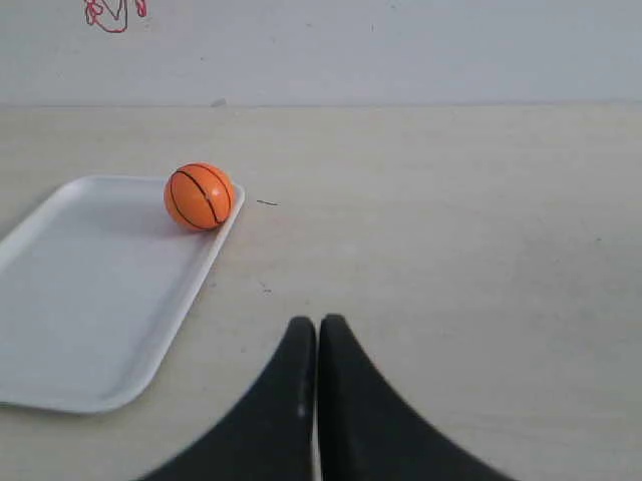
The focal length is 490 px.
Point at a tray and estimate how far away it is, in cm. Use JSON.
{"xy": [91, 302], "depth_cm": 38.1}
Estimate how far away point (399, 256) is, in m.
0.41
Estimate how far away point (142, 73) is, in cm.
66.6
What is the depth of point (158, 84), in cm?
67.3
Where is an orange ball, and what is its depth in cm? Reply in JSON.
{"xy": [199, 196], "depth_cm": 41.2}
